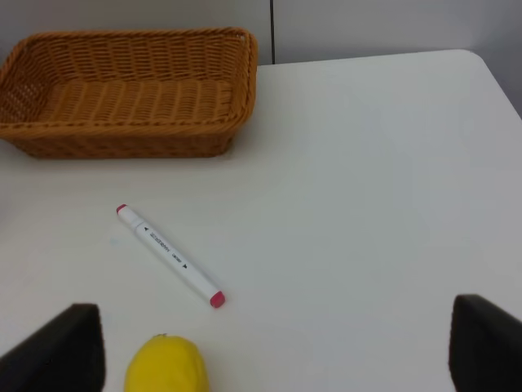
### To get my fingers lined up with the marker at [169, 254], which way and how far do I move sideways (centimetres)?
Left 8.3 cm.

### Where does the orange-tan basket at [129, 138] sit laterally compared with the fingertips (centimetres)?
Left 13.4 cm.

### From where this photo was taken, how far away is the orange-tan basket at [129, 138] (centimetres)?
49.9 cm.

